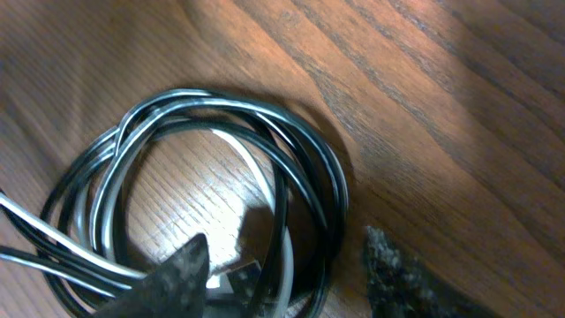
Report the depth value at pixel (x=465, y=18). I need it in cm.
9.9 centimetres.
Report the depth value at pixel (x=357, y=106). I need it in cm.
10.5 centimetres.
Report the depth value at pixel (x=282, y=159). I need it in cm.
10.5 centimetres.
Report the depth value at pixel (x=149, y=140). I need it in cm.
12.2 centimetres.
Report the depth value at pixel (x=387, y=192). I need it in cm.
10.1 centimetres.
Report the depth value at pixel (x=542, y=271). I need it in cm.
8.9 centimetres.
